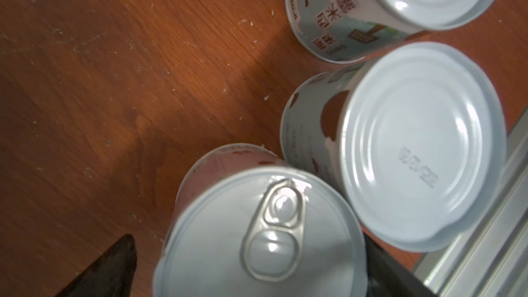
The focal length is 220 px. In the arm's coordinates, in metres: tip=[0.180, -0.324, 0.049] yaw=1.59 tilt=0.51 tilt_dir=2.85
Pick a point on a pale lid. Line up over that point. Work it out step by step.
Pale lid: at (229, 260)
Spot straight below the gripper: (242, 245)
Gap right in the picture ≈ -0.008 m
Gap up in the picture ≈ 0.008 m (as if seen from straight overhead; perspective puts the point's pixel below the landing spot)
Picture right, in the arm's axes = (cos(yaw), sin(yaw)) = (cos(1.59), sin(1.59)) = (-0.019, 1.000)
Picture up, in the arm's axes = (-sin(yaw), cos(yaw)) = (-1.000, -0.019)
Move = gap right × picture right + gap up × picture up = -0.008 × (-0.019, 1.000) + 0.008 × (-1.000, -0.019) = (-0.008, -0.008) m
Goal = tip + move = (0.180, -0.324) + (-0.008, -0.008) = (0.172, -0.332) m
Length of the move = √((-0.008)² + (-0.008)²) = 0.011 m
Lined up before the move (within 0.02 m)? 0.011 < 0.02, so yes
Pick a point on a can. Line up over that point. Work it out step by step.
Can: at (392, 126)
Spot straight below the gripper: (242, 245)
Gap right in the picture ≈ 0.052 m
Gap up in the picture ≈ 0.048 m
Picture right, in the arm's axes = (cos(yaw), sin(yaw)) = (cos(1.59), sin(1.59)) = (-0.019, 1.000)
Picture up, in the arm's axes = (-sin(yaw), cos(yaw)) = (-1.000, -0.019)
Move = gap right × picture right + gap up × picture up = 0.052 × (-0.019, 1.000) + 0.048 × (-1.000, -0.019) = (-0.049, 0.051) m
Goal = tip + move = (0.180, -0.324) + (-0.049, 0.051) = (0.131, -0.273) m
Length of the move = √((-0.049)² + 0.051²) = 0.071 m
Lined up before the move (within 0.02 m)? 0.071 ≥ 0.02, so no
